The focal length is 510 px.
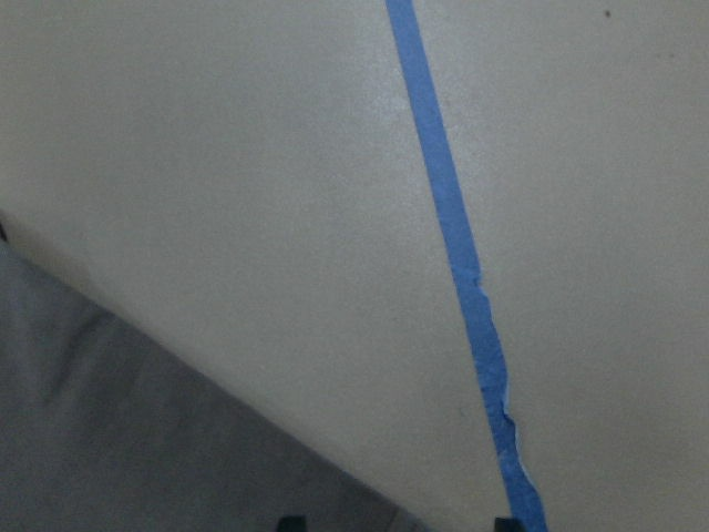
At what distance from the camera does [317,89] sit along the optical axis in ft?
0.652

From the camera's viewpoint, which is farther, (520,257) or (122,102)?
(122,102)

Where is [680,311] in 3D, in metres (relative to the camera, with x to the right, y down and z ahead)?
(0.108, 0.016, 0.169)

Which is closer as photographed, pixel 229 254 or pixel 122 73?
pixel 229 254

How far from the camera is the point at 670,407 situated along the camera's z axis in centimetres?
16.3

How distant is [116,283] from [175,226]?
0.029 meters

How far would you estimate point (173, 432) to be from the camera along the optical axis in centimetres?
17.3

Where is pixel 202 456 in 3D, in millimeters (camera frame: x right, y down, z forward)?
(-51, 64, 171)

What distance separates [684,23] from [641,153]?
0.057 m

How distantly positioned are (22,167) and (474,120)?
17.7 cm

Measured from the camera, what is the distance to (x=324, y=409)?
172mm

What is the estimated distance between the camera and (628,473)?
0.160 m

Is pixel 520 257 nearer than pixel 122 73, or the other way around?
pixel 520 257

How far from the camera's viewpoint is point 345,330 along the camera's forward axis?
177 millimetres

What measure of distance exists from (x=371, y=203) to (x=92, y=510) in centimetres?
14.1

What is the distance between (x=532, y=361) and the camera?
17.0cm

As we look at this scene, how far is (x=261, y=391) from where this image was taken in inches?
6.87

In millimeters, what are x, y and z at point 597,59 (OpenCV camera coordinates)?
(91, -77, 192)

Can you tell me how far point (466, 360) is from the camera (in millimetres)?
171

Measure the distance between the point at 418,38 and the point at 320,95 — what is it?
0.146 feet

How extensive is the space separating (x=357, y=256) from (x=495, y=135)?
68mm
